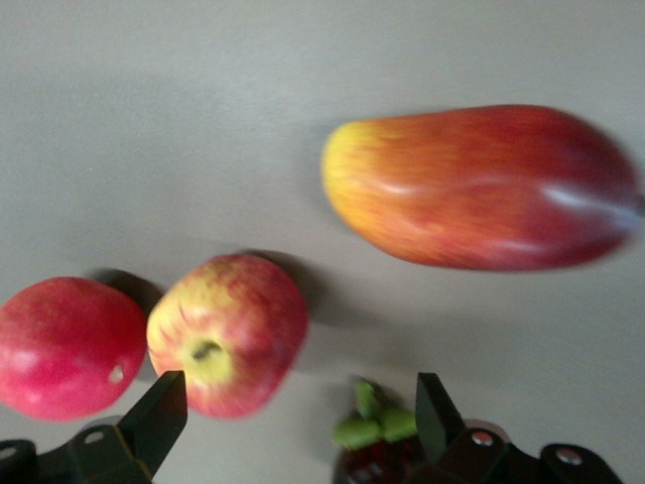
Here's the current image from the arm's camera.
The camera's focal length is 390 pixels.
**Question:** What distance separates the plain pink-red round fruit at (69,347) from the camera, in centimeters?
**Answer:** 18.7 cm

**Question:** Measure how far pixel (371,362) and the plain pink-red round fruit at (69,347) are from each other. Give it in centimeters.
**Answer:** 15.4 cm

**Question:** What's the camera depth reading for pixel (525,290), in centimeters?
**Answer:** 19.2 cm

**Question:** What's the straight distance from pixel (558,418) over to pixel (607,31), in centimeters?
**Answer:** 18.6 cm

**Question:** Is the separation between pixel (558,418) and the camera under 43 cm?
**Answer:** yes

**Question:** Tell me the distance from the viewpoint to pixel (240,450). Give it in centimeters.
**Answer:** 25.8 cm

**Question:** Which has more distance from the camera: pixel (371,362) or pixel (607,31)?
**Answer:** pixel (371,362)

